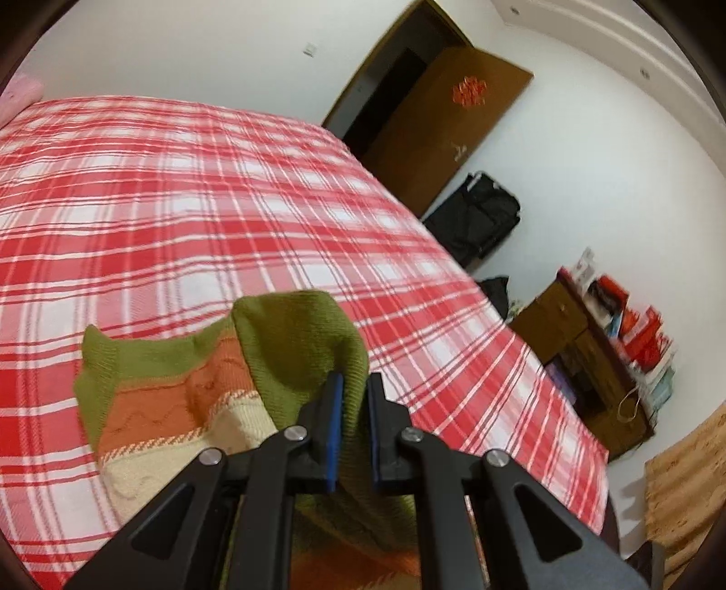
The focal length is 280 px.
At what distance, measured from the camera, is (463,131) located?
6.033ft

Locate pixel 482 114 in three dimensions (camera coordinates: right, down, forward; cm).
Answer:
(104.8, -160.5, 168.5)

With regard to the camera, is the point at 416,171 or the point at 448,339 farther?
the point at 416,171

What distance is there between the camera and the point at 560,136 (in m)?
1.356

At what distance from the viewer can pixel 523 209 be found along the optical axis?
169.6 centimetres

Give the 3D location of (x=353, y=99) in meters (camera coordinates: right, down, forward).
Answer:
(-0.013, -2.930, 3.069)

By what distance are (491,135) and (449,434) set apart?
2395mm

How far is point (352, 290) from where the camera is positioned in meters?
0.387

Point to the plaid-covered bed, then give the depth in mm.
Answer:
(227, 191), 388 mm

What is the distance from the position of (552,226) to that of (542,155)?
57.5 cm

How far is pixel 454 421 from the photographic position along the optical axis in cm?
32.1

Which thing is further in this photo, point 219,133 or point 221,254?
point 219,133

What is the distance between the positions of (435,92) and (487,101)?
0.530 meters

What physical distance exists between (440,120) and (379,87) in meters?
1.932

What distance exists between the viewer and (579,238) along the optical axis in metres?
1.404

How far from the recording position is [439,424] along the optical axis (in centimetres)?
30.7

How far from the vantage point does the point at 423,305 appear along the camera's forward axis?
18.68 inches

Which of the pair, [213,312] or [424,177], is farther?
[424,177]
